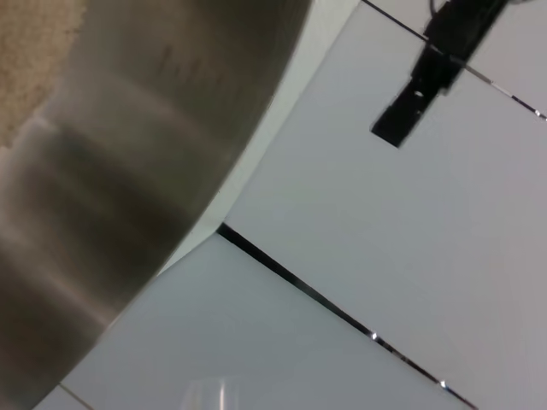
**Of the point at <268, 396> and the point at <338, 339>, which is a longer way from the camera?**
the point at <338, 339>

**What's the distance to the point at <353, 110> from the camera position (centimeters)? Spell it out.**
seventy-five centimetres

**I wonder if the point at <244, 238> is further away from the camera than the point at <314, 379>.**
yes

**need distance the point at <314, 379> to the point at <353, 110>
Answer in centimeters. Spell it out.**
thirty-eight centimetres

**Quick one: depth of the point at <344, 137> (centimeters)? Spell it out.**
seventy-six centimetres

